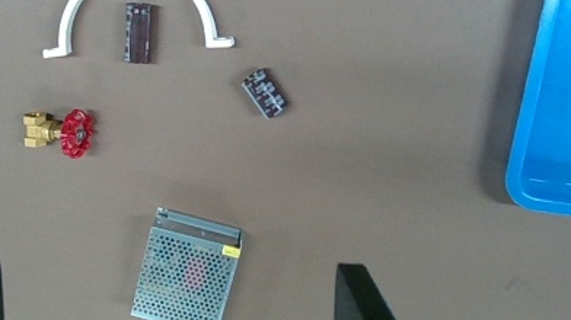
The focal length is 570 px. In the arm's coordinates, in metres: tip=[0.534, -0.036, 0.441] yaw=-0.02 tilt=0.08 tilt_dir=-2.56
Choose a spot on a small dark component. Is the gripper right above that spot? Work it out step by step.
Small dark component: at (260, 83)
Spot straight below the gripper: (221, 84)
Offset right in the picture ≈ 0.041 m
Offset up in the picture ≈ 0.005 m
Picture right, in the arm's axes = (cos(yaw), sin(yaw)) = (cos(-0.02), sin(-0.02)) = (1.000, -0.020)
Picture up, in the arm's axes = (-sin(yaw), cos(yaw)) = (0.020, 1.000)
Move = offset right * picture right + offset up * picture up = 0.041 * (1.000, -0.020) + 0.005 * (0.020, 1.000) = (0.041, 0.004) m
Target = tip + move = (0.534, -0.036) + (0.041, 0.004) = (0.575, -0.032) m
Length of the move = sqrt(0.041^2 + 0.004^2) = 0.041 m
Lined up (within 0.02 m)? 0.041 >= 0.02, so no
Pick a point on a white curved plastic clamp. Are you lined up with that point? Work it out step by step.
White curved plastic clamp: at (214, 42)
Spot straight below the gripper: (221, 84)
Offset right in the picture ≈ -0.005 m
Offset up in the picture ≈ 0.047 m
Picture right, in the arm's axes = (cos(yaw), sin(yaw)) = (cos(-0.02), sin(-0.02)) = (1.000, -0.020)
Picture up, in the arm's axes = (-sin(yaw), cos(yaw)) = (0.020, 1.000)
Move = offset right * picture right + offset up * picture up = -0.005 * (1.000, -0.020) + 0.047 * (0.020, 1.000) = (-0.004, 0.047) m
Target = tip + move = (0.534, -0.036) + (-0.004, 0.047) = (0.530, 0.011) m
Length of the move = sqrt((-0.004)^2 + 0.047^2) = 0.047 m
Lined up (within 0.02 m)? 0.047 >= 0.02, so no
